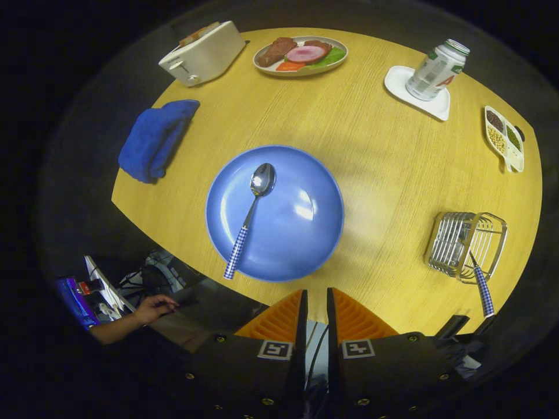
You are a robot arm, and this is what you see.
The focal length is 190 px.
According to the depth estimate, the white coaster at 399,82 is 9.3 in from the camera.
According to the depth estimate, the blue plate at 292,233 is 10.7 in from the camera.
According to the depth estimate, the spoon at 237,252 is 10.2 in from the camera.
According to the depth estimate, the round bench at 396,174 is 9.6 in from the camera.
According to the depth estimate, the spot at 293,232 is 10.7 in from the camera.
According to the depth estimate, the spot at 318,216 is 10.3 in from the camera.
